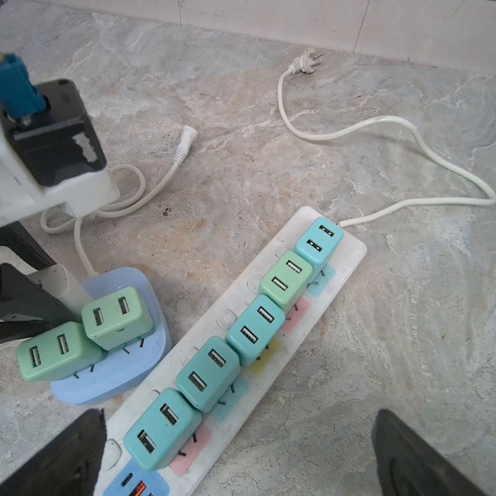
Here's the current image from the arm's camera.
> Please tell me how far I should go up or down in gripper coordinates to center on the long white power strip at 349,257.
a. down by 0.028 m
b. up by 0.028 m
a
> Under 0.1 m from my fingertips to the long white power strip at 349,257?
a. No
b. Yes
a
